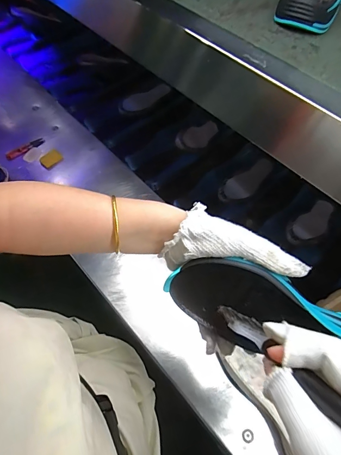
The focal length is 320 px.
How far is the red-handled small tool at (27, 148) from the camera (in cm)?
84.6
